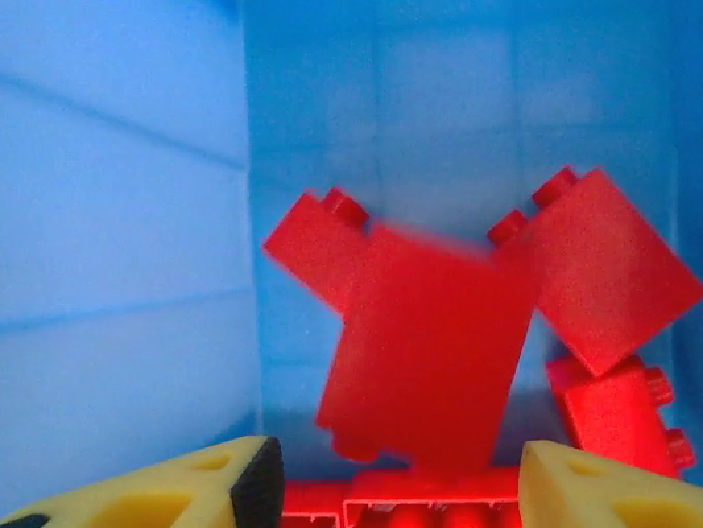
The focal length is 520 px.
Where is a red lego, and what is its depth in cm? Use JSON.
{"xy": [610, 280], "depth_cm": 12.0}
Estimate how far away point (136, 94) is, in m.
0.111
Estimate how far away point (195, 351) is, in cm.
13.1
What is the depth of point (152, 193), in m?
0.116
